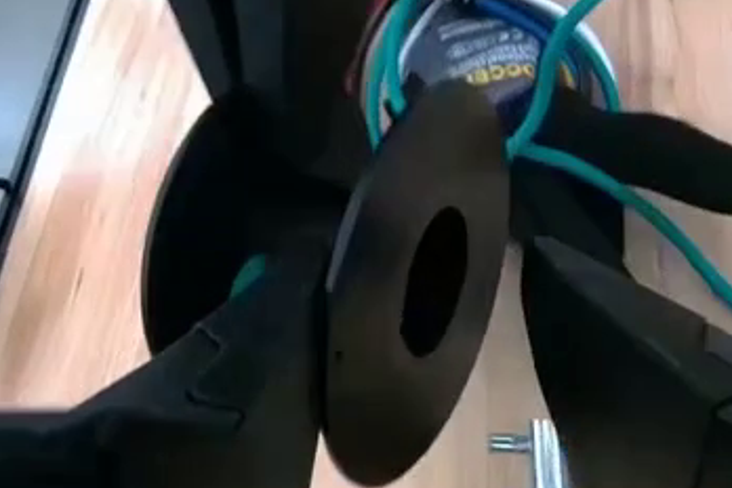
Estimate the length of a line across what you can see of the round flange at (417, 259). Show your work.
Real size ≈ 6.4 cm
Endpoints: (362, 482), (462, 82)
Size in the image = √((462 - 362)² + (482 - 82)²) = 412 px
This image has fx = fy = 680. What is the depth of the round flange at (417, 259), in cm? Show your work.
Depth = focal length × real size / size in the image = 680 × 6.4 / 412 = 10.6 cm
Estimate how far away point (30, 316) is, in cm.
32.2
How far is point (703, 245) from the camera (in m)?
0.21
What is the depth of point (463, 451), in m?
0.22
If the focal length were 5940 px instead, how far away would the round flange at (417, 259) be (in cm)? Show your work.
Depth = focal length × real size / size in the image = 5940 × 6.4 / 412 = 92.3 cm
